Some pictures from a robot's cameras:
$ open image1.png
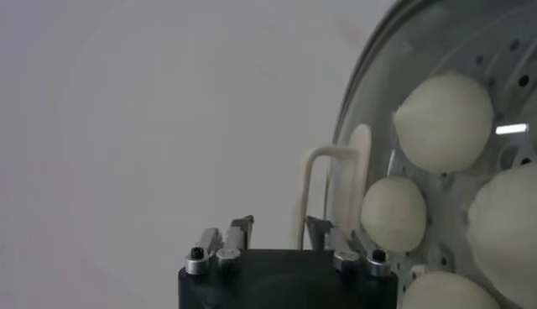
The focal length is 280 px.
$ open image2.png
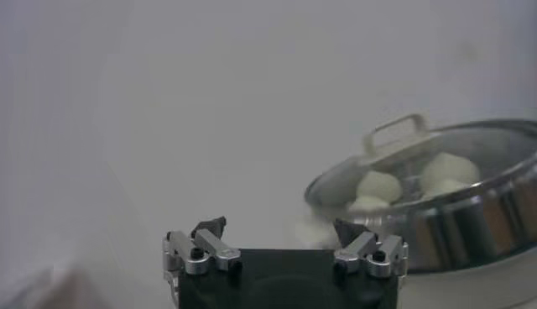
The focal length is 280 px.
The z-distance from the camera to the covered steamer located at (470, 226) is 25.1 centimeters.
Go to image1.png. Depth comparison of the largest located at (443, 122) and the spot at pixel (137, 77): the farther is the spot at pixel (137, 77).
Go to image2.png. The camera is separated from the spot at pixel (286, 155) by 57.0 centimeters.
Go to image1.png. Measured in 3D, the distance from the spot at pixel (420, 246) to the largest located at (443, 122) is 13.6 centimeters.
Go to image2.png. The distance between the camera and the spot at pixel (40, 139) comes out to 54.9 centimeters.
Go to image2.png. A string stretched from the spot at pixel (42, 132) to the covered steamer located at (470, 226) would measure 71.5 centimeters.
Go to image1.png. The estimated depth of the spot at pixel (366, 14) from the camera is 54.0 centimeters.
